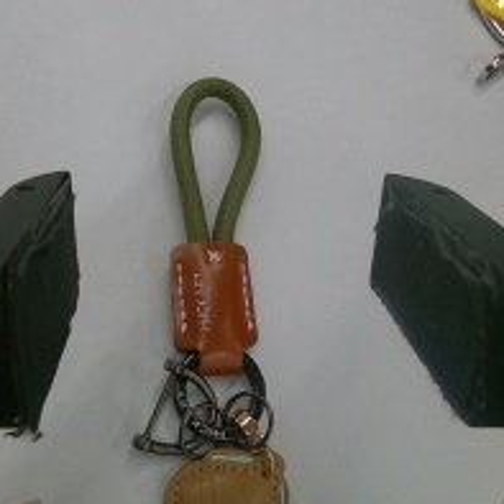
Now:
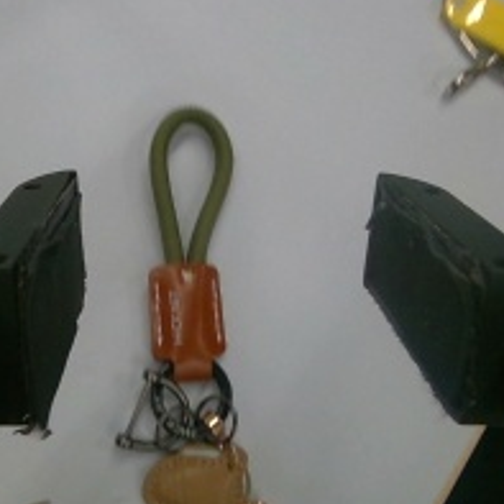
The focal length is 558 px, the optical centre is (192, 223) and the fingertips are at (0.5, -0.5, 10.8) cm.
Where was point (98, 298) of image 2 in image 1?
[112, 281]
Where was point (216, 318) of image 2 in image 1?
[245, 304]
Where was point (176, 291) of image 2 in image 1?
[202, 273]
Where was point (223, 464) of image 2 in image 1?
[257, 471]
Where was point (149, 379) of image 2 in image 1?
[172, 372]
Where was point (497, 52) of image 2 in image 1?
out of view
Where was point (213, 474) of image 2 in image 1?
[245, 483]
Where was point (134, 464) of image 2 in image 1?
[153, 470]
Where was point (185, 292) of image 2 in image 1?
[212, 274]
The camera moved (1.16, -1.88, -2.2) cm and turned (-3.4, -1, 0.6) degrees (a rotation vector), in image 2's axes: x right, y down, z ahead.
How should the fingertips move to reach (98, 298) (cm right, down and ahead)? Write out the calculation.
Match in image 1: (112, 281)
Lens distortion: small
Corrected for the turn = (112, 281) rotated by (3.4, 1, -0.6) degrees = (123, 248)
Parallax in y = 248 - 298 = -50 px
Pixels from centre = 248 - 223 = 25 px
Depth = (focal length * move down - pixels from centre * move ahead) / parallax = (558 * (-1.88) - 25 * (-2.2)) / (-50) = (-1049.04 - (-55)) / (-50) = -994.04 / (-50) = 19.9 cm
Right of the camera = (x - centre x) * depth / focal length = (98 - 192) * 19.9 / 558 = -3.4 cm
Down from the camera = (y - centre y) * depth / focal length = (298 - 223) * 19.9 / 558 = 2.7 cm
Offset = (right, down, depth) - fingertips = (-3.4, 2.7, 19.9) - (0.5, -0.5, 10.8) = (-3.9, 3.2, 9.1) cm
If I closed now, would that point be between the fingertips? no
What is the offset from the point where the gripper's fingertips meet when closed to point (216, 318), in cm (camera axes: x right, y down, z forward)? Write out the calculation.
Match in image 1: (245, 304)
Lens distortion: small
Corrected for the turn = (245, 304) rotated by (3.4, 1, -0.6) degrees = (255, 270)
Parallax in y = 270 - 318 = -48 px
Pixels from centre = 270 - 223 = 47 px
Depth = (focal length * move down - pixels from centre * move ahead) / parallax = (558 * (-1.88) - 47 * (-2.2)) / (-48) = (-1049.04 - (-103.4)) / (-48) = -945.64 / (-48) = 19.7 cm
Right of the camera = (x - centre x) * depth / focal length = (216 - 192) * 19.7 / 558 = 0.8 cm
Down from the camera = (y - centre y) * depth / focal length = (318 - 223) * 19.7 / 558 = 3.4 cm
Offset = (right, down, depth) - fingertips = (0.8, 3.4, 19.7) - (0.5, -0.5, 10.8) = (0.3, 3.9, 8.9) cm
If I closed now, would that point be between the fingertips? no
